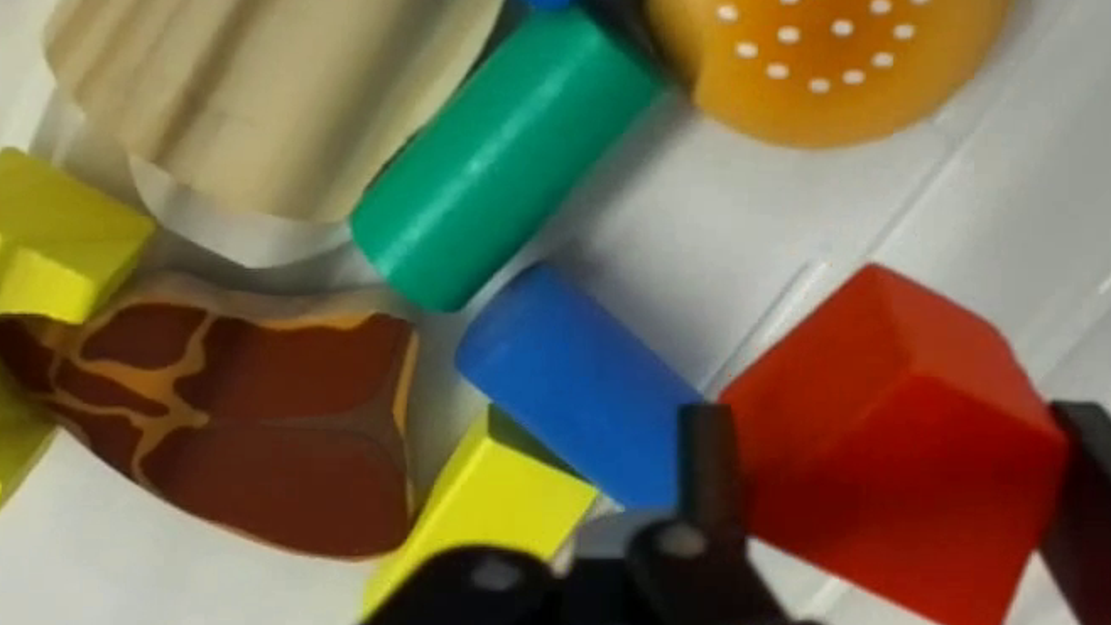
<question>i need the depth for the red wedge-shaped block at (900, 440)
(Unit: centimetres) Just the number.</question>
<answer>15.1</answer>
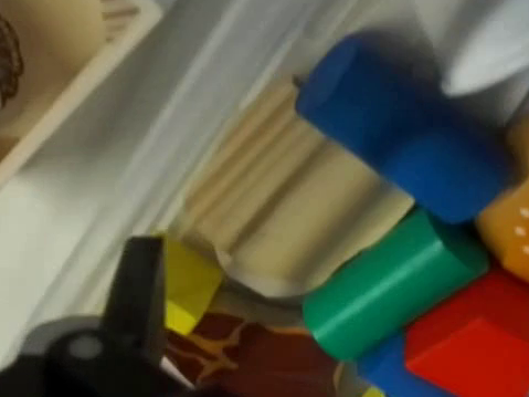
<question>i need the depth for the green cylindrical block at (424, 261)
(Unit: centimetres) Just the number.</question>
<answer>25.4</answer>
